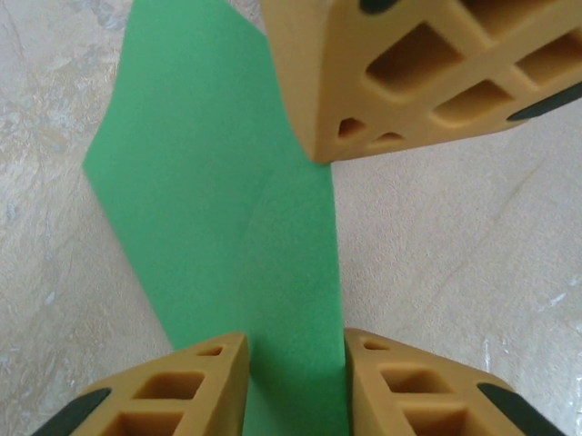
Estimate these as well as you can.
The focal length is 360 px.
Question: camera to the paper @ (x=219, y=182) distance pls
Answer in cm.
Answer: 11 centimeters

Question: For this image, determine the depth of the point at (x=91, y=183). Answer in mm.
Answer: 166 millimeters

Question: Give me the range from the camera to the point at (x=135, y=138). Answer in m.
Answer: 0.14 meters

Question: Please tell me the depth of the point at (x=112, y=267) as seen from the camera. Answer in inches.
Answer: 6 inches

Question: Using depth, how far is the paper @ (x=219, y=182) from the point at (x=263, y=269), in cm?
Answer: 3 centimeters

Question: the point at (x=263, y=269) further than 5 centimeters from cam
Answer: yes

